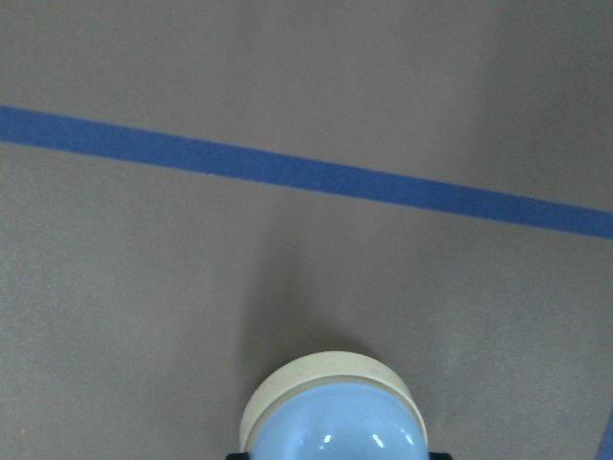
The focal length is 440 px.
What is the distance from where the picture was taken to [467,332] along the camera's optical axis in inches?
7.24

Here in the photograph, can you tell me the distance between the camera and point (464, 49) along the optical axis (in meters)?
0.163

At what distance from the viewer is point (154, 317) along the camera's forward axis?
16.4cm

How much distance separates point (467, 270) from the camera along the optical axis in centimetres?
17.8

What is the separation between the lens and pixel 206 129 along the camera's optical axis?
0.154 meters

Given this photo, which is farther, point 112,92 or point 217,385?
point 217,385

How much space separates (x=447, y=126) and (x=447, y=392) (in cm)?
11.0

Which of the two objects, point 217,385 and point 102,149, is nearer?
point 102,149

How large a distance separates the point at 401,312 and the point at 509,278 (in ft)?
0.154

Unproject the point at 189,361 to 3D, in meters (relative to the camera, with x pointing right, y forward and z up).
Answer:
(-0.045, 0.169, -0.049)

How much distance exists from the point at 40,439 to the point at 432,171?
0.587 ft

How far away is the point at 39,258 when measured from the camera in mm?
154

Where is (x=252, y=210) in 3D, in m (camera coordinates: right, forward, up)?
(-0.020, 0.161, 0.008)

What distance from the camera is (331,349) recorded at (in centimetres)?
17.6

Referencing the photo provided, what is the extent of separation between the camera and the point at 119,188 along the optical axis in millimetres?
154

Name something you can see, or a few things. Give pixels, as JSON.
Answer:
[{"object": "bell", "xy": [333, 415]}]

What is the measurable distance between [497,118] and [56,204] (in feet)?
0.534
